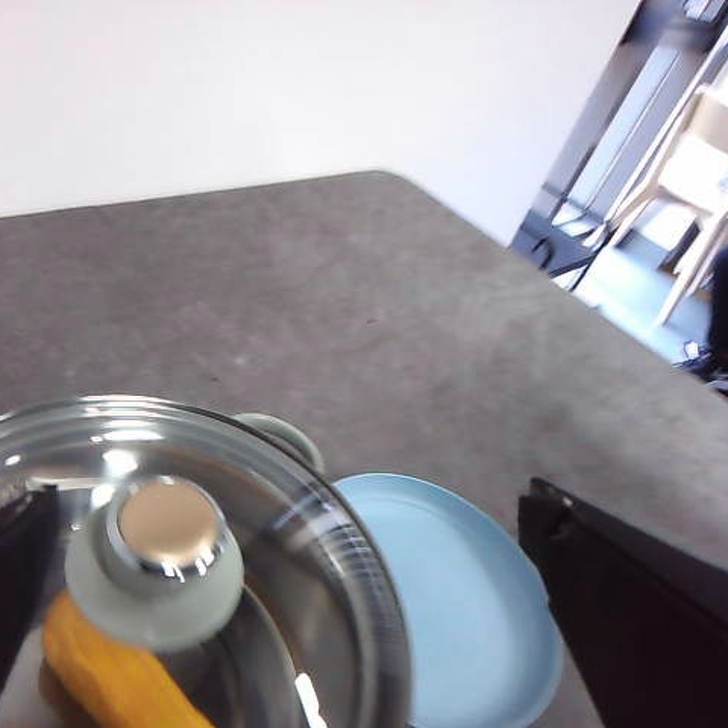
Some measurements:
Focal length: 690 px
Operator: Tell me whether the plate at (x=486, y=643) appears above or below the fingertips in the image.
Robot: Below
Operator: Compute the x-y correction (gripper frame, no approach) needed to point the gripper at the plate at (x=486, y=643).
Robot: Right: 13.4 centimeters; down: 28.3 centimeters
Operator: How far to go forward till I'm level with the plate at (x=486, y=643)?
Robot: 28.2 centimeters
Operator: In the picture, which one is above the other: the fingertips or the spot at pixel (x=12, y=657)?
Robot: The fingertips
